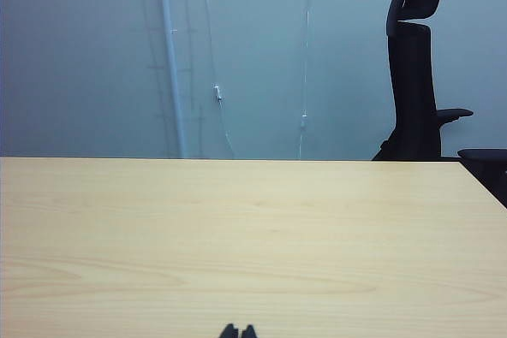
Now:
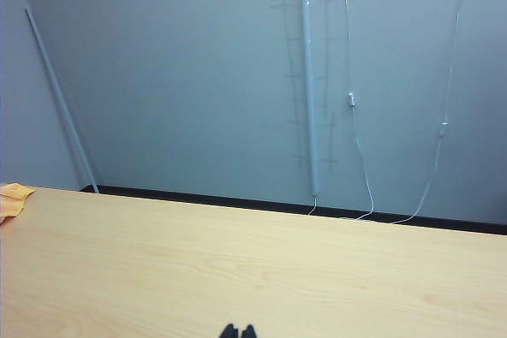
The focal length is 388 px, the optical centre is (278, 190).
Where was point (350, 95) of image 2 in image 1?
[216, 88]
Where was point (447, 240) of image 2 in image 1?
[287, 169]
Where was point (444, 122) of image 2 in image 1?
[304, 115]
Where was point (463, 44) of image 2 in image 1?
[314, 42]
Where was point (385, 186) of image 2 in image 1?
hidden
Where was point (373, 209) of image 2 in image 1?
hidden
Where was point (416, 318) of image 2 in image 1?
[248, 220]
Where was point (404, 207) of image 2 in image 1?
hidden
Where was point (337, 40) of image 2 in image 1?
[199, 32]
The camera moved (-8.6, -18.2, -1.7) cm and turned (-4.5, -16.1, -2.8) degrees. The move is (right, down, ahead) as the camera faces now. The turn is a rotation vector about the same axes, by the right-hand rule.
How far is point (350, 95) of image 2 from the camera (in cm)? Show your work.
Same point in image 1: (216, 88)
Lens distortion: small
Without the rotation = (216, 88) rotated by (4.5, 16.1, 2.8) degrees = (332, 55)
Disparity in y = 55 - 95 = -40 px
Pixels from centre = 55 - 190 = -135 px
Depth = (focal length × move down - pixels from centre × move ahead) / disparity = (388 × (-18.2) - (-135) × (-1.7)) / (-40) = (-7061.6 - 229.5) / (-40) = -7291.1 / (-40) = 182.3 cm
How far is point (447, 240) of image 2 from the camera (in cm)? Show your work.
Same point in image 1: (287, 169)
Lens distortion: small
Without the rotation = (287, 169) rotated by (4.5, 16.1, 2.8) degrees = (402, 140)
Disparity in y = 140 - 240 = -100 px
Pixels from centre = 140 - 190 = -50 px
Depth = (focal length × move down - pixels from centre × move ahead) / disparity = (388 × (-18.2) - (-50) × (-1.7)) / (-100) = (-7061.6 - 85) / (-100) = -7146.6 / (-100) = 71.5 cm
